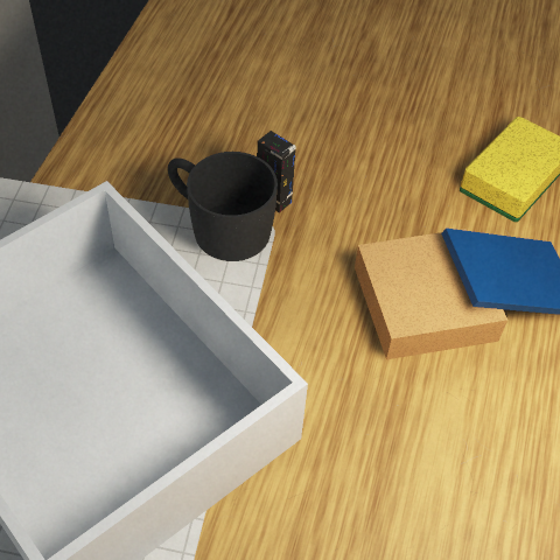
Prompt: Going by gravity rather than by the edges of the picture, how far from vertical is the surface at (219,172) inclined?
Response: around 2 deg

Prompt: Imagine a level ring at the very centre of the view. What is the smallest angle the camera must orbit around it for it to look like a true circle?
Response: around 37 deg

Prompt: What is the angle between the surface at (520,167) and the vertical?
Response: around 90 deg

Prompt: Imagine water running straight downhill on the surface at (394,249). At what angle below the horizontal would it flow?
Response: around 0 deg

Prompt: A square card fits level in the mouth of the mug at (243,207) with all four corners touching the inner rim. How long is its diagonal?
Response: around 81 mm

